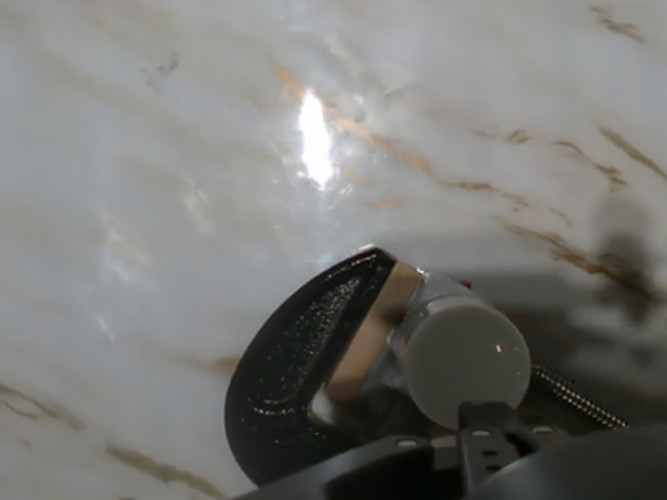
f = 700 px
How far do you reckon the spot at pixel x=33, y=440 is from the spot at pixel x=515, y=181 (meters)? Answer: Approximately 0.286m.
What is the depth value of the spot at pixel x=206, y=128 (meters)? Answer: It's roughly 0.367m from the lens.
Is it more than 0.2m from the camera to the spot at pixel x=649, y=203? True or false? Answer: True.
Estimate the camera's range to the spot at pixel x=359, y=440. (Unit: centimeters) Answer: Maybe 37.4cm.
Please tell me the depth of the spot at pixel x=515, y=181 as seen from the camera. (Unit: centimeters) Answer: Roughly 36.5cm.
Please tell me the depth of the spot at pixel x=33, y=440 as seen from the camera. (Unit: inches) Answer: 14.9in.
